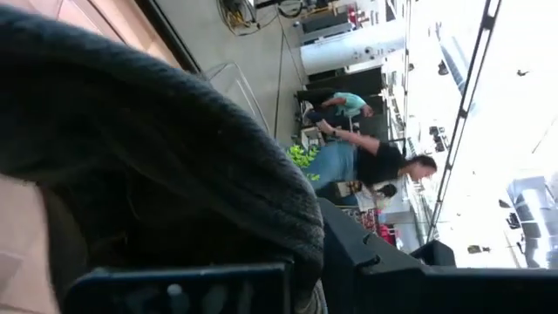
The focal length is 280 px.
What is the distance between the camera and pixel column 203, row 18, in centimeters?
approx. 247.5 centimeters
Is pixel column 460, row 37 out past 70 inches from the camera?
yes
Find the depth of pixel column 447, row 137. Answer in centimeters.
approx. 403.7 centimeters
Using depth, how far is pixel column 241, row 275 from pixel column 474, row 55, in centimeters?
approx. 388.0 centimeters
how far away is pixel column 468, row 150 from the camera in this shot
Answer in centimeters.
approx. 380.6 centimeters
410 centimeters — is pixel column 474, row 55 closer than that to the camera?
yes
